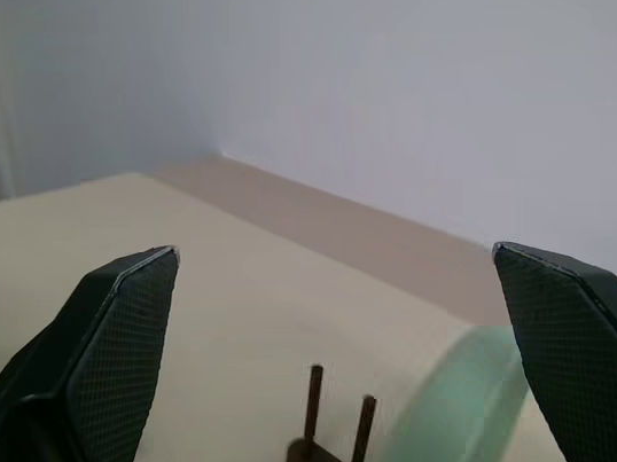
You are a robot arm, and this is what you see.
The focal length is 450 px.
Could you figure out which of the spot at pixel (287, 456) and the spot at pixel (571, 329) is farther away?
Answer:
the spot at pixel (287, 456)
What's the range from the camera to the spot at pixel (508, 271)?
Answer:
3.9 in
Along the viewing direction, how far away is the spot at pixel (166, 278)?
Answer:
3.8 in
